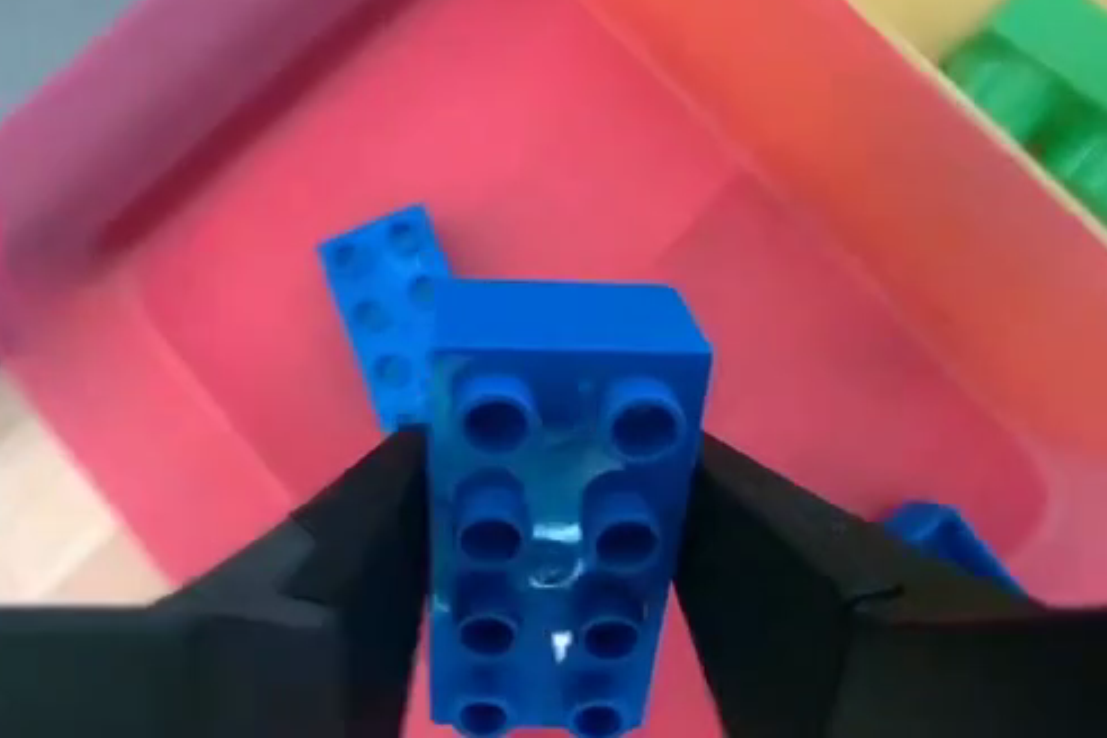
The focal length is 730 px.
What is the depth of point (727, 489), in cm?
8.1
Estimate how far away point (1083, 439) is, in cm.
17.6
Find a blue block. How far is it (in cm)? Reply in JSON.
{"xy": [568, 358], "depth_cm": 8.2}
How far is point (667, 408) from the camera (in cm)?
8.1
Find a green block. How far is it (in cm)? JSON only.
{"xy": [1078, 84], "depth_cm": 17.3}
